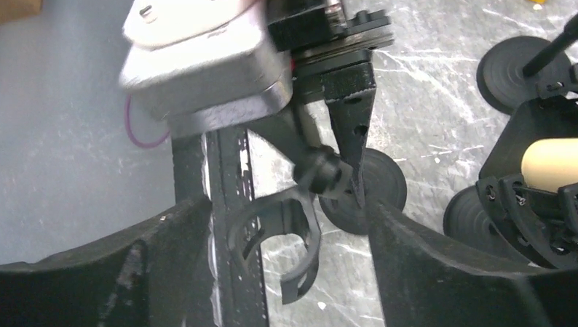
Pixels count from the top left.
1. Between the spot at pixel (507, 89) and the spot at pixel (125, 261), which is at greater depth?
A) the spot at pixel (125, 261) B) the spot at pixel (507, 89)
B) the spot at pixel (507, 89)
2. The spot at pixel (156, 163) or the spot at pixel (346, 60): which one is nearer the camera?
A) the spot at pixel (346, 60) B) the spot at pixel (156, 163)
A) the spot at pixel (346, 60)
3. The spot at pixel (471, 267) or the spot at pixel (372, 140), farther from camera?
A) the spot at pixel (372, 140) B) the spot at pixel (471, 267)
A) the spot at pixel (372, 140)
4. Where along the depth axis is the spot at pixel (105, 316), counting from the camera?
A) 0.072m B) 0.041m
A) 0.072m
